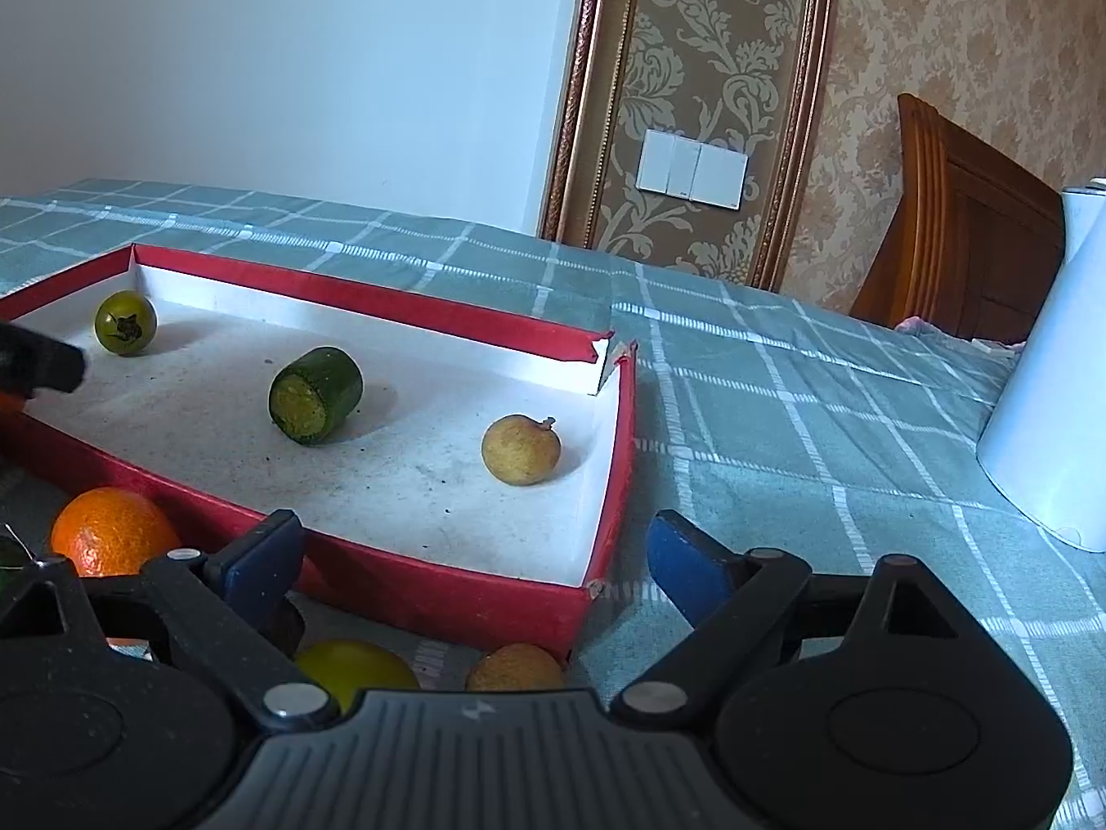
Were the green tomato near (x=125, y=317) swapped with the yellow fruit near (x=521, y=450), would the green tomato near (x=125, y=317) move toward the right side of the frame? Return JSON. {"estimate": "yes"}
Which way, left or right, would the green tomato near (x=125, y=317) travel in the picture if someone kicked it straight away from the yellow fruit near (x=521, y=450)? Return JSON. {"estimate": "left"}
